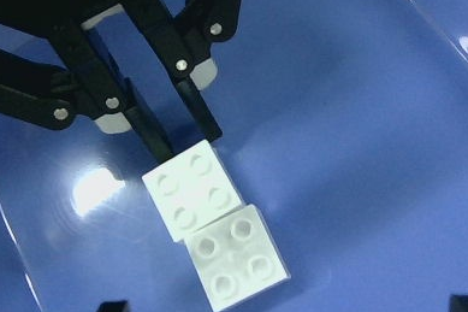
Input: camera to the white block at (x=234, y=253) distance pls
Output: 21.8 cm.
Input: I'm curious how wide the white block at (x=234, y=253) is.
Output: 3.1 cm.
